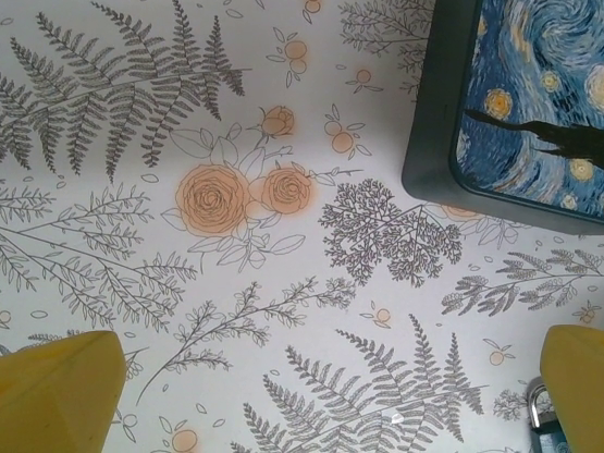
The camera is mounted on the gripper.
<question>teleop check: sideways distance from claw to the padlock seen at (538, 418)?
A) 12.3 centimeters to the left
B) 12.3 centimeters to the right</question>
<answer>B)</answer>
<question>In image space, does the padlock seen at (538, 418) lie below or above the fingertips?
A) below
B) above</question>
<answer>A)</answer>
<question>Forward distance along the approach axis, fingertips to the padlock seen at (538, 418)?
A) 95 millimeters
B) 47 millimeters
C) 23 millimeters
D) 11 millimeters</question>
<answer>A)</answer>
